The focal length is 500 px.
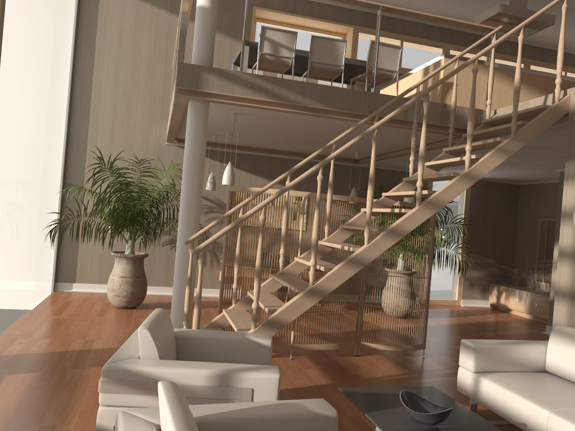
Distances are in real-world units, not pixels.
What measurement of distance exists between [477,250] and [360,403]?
7.12 metres

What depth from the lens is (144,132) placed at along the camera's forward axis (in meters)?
7.77

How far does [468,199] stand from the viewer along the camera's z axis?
366 inches

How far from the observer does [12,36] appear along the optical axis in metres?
4.46

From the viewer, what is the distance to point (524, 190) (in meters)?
9.44

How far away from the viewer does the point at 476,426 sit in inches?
109

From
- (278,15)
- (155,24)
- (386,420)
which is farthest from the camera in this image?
(278,15)

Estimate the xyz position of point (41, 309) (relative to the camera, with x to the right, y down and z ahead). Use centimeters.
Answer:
(-303, 116, 613)

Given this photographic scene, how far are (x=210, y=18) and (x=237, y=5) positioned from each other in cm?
375

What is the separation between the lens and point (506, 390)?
10.6 ft

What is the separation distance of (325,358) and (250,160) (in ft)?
13.5

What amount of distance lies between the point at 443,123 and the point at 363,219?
140cm

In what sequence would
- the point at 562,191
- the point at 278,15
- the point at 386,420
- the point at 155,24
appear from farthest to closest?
the point at 278,15 → the point at 155,24 → the point at 562,191 → the point at 386,420

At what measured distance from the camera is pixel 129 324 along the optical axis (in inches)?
227

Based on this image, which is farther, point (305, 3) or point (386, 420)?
point (305, 3)

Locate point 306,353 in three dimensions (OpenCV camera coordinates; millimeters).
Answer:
(194, 1418, 5124)

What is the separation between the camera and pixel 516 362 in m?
3.66

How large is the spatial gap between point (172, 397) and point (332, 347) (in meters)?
3.47

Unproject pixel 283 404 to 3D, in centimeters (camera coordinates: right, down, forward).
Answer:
(-2, 81, 213)

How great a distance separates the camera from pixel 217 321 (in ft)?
14.7

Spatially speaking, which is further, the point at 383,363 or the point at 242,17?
the point at 242,17

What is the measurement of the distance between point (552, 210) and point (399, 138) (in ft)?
13.7

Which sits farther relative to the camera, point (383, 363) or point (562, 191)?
point (562, 191)
